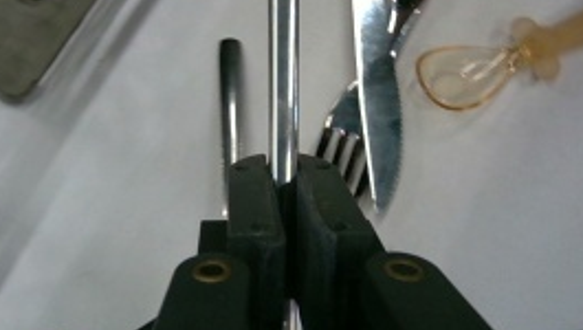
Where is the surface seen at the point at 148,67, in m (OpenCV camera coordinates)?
(-0.062, -0.042, 0.200)

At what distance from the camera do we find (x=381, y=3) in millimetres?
203

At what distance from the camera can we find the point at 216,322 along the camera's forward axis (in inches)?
2.37

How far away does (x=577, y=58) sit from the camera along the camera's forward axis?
0.670 ft

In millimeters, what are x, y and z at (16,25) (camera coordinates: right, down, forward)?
(-103, -52, 168)

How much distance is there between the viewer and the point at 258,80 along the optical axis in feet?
0.66

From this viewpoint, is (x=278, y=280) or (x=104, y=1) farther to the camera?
(x=104, y=1)

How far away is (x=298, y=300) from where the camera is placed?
0.307ft

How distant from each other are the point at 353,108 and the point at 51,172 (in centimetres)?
12.6

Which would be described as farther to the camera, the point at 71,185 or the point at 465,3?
the point at 465,3

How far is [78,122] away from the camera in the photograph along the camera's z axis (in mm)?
193

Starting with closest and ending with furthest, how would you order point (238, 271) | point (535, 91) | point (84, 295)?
1. point (238, 271)
2. point (84, 295)
3. point (535, 91)

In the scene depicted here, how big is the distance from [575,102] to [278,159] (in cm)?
14.7

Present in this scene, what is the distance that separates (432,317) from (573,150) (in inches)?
6.30

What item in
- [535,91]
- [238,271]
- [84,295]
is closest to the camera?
[238,271]

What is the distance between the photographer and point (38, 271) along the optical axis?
17.6 cm

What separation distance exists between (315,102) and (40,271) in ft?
0.42

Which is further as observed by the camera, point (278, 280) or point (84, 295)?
point (84, 295)

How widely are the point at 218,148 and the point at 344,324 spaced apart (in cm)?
12.3

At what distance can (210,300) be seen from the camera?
6.5cm

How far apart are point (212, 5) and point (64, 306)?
139 millimetres

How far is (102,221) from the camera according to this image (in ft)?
0.60

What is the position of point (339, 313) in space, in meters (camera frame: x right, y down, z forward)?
(0.008, 0.024, 0.079)
